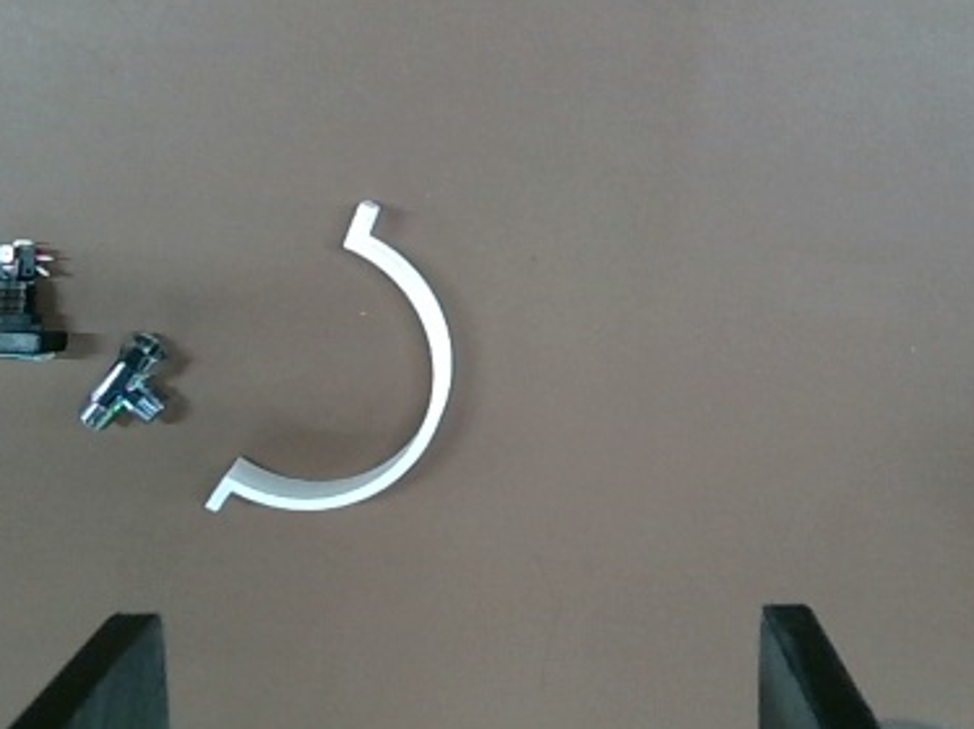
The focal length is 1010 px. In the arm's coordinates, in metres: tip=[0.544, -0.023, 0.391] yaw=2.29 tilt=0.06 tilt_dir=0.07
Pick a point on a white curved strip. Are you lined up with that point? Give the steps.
White curved strip: pixel (248, 480)
Where the gripper would land: (539, 266)
Offset right in the picture ≈ -0.163 m
Offset up in the picture ≈ -0.115 m
Picture right, in the arm's axes = (cos(yaw), sin(yaw)) = (cos(2.29), sin(2.29)) = (-0.659, 0.752)
Picture up, in the arm's axes = (-sin(yaw), cos(yaw)) = (-0.752, -0.659)
Move = offset right × picture right + offset up × picture up = -0.163 × (-0.659, 0.752) + (-0.115) × (-0.752, -0.659) = (0.194, -0.047) m
Goal = tip + move = (0.544, -0.023) + (0.194, -0.047) = (0.738, -0.070) m
Distance to move = √(0.194² + (-0.047)²) = 0.200 m
Lined up (within 0.02 m)? 0.200 ≥ 0.02, so no
